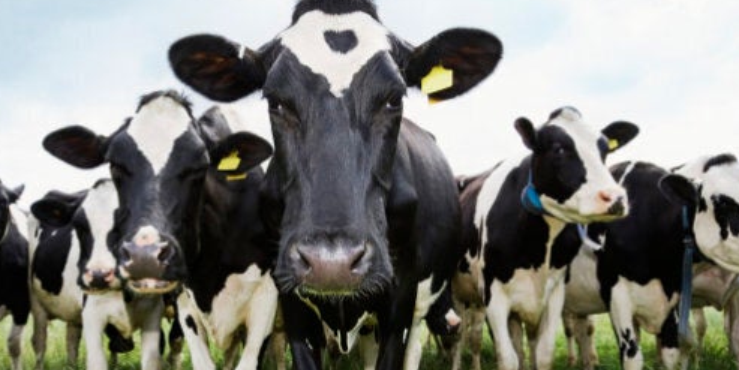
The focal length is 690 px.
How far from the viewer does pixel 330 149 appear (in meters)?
2.80

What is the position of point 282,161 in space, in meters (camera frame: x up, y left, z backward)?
(0.11, 0.39, -3.12)

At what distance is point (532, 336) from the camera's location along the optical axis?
678 cm

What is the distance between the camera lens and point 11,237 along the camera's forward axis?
26.4 feet

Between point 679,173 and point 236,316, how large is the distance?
4349 millimetres

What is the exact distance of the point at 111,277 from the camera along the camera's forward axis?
4.95 meters

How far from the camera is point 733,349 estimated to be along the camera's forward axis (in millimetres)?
6811

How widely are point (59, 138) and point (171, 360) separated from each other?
162 inches

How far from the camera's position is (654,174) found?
674 cm

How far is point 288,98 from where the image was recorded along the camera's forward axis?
3.06m

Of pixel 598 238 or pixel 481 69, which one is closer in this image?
pixel 481 69

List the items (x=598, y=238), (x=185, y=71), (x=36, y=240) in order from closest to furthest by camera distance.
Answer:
(x=185, y=71) < (x=598, y=238) < (x=36, y=240)

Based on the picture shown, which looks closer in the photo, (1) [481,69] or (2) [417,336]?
(1) [481,69]

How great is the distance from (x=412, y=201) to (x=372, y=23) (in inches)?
37.1

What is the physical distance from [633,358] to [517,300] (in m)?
1.07

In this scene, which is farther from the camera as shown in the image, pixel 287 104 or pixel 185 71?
pixel 185 71

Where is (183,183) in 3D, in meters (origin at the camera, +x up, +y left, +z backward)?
(0.01, 1.15, -4.25)

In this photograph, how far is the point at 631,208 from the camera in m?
6.44

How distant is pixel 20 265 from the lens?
25.9ft

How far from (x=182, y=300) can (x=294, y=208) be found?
2.35m

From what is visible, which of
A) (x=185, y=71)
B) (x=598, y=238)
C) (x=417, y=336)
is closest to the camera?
(x=185, y=71)

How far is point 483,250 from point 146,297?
9.74ft

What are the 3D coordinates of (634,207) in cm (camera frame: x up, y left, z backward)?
(-21, -244, -646)
